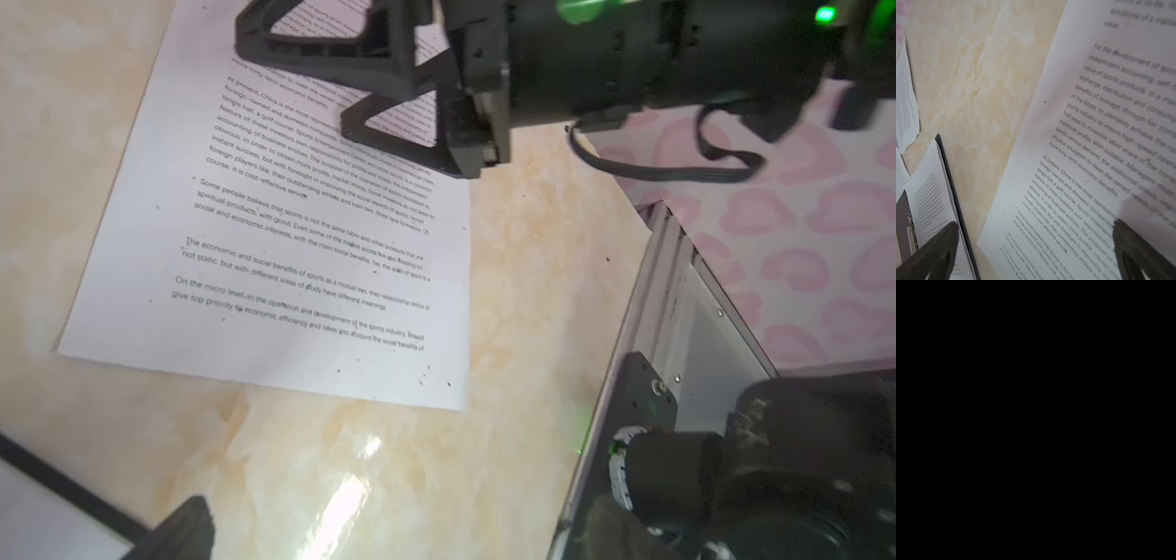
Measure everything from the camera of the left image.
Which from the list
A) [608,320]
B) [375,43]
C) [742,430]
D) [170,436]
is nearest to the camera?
[375,43]

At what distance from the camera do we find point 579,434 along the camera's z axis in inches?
12.65

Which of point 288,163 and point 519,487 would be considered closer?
point 288,163

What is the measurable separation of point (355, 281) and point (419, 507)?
0.411ft

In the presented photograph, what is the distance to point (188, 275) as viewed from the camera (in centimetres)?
17.9

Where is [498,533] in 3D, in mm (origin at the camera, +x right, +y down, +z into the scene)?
(29, 146, 249)

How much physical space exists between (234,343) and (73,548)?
0.297 feet

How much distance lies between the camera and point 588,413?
1.098ft

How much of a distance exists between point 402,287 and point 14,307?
0.602 ft

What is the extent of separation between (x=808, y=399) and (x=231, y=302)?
0.32 m

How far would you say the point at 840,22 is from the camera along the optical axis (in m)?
0.14

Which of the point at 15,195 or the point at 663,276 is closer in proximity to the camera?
the point at 15,195

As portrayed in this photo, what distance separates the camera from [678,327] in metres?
0.46

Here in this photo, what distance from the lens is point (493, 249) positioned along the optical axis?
1.050 ft

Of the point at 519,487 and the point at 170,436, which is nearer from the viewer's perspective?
the point at 170,436

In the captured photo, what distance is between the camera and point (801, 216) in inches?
18.80

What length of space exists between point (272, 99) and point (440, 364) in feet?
0.61

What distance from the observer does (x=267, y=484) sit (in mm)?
175

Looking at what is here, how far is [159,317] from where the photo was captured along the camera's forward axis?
0.17 m

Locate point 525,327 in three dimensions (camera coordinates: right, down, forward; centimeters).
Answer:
(5.7, 3.4, 31.8)

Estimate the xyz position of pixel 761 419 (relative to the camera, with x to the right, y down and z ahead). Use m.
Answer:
(0.175, 0.075, 0.252)

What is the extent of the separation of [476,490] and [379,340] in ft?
0.35

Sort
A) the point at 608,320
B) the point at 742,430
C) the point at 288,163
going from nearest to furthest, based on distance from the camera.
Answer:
the point at 288,163 → the point at 742,430 → the point at 608,320
